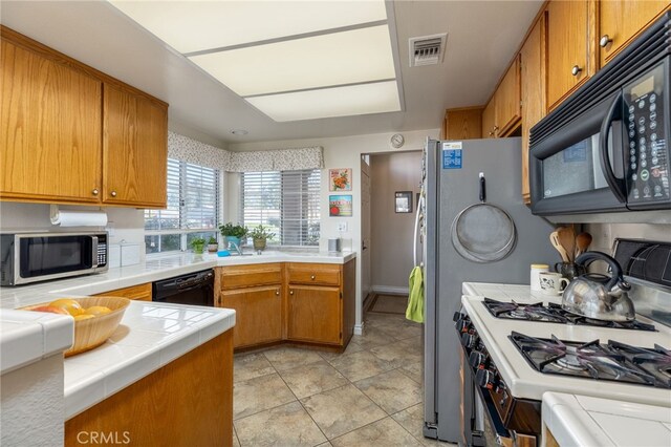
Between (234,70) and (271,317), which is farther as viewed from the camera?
(271,317)

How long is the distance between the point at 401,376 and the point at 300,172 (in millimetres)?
2423

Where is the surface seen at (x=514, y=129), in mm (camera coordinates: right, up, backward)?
(1067, 560, -1832)

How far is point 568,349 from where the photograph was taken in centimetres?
82

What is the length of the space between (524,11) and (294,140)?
8.46 ft

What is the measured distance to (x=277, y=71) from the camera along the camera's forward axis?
190 centimetres

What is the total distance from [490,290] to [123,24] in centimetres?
224

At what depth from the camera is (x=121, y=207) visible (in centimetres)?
226

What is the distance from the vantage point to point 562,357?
2.56 feet

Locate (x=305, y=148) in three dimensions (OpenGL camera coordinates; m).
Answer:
(-0.34, 0.85, -3.47)

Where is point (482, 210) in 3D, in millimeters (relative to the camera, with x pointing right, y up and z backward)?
(823, 73, -1714)

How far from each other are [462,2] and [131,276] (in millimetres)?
2323

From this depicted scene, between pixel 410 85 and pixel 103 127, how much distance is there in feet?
6.77

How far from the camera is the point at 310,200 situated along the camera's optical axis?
145 inches

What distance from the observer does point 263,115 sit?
2.73 meters

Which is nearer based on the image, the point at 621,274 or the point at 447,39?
the point at 621,274

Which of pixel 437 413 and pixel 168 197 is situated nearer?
pixel 437 413

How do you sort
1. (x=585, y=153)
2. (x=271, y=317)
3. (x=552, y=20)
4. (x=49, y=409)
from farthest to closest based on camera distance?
(x=271, y=317)
(x=552, y=20)
(x=585, y=153)
(x=49, y=409)

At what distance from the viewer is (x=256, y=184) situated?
3846 millimetres

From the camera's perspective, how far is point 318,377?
245 centimetres

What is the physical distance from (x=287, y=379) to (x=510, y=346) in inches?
77.8

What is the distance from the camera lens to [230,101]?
243 centimetres

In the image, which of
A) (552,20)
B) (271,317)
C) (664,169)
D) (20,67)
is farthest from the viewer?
(271,317)
